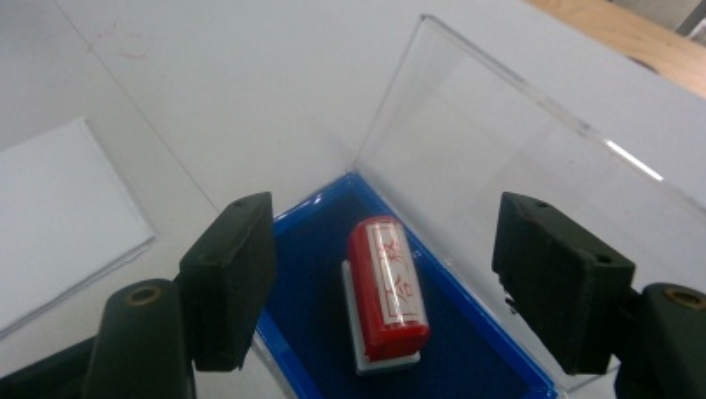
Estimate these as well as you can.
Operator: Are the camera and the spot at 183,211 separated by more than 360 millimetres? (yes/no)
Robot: No
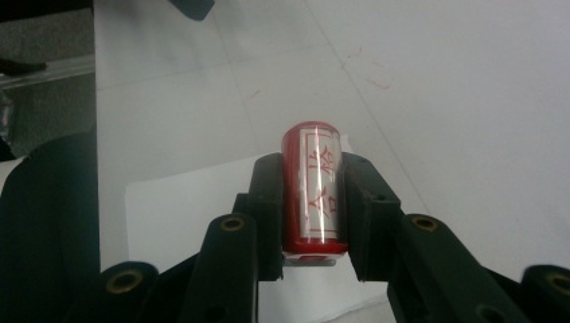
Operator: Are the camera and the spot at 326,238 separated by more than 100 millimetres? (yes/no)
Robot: No
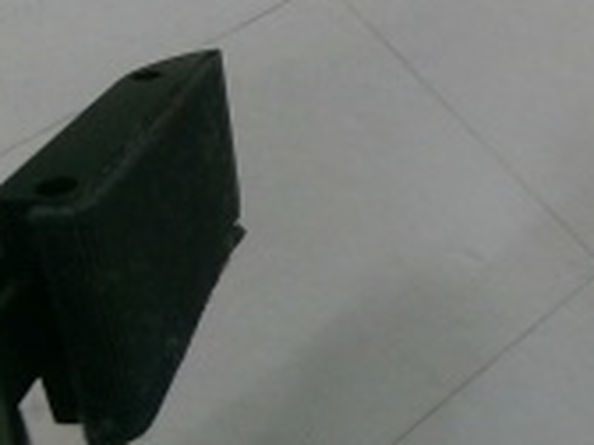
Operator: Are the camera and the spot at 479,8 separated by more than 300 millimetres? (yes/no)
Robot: No
